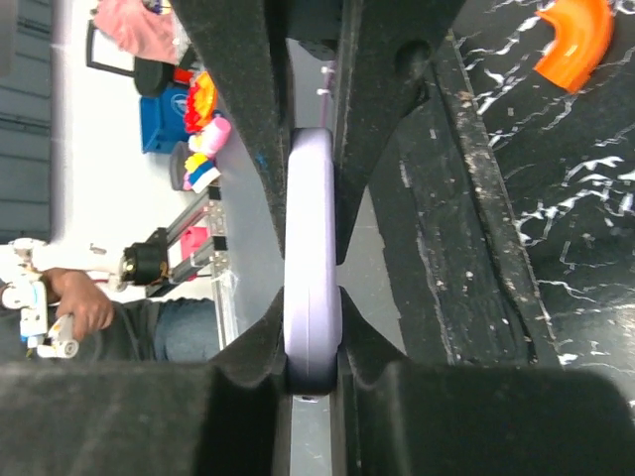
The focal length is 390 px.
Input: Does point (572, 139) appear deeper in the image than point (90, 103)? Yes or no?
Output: No.
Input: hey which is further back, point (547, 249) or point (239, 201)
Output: Point (239, 201).
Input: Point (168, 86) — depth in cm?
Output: 157.7 centimetres.
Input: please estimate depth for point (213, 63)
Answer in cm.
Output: 8.2 centimetres.
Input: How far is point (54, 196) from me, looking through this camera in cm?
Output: 192.7 centimetres.
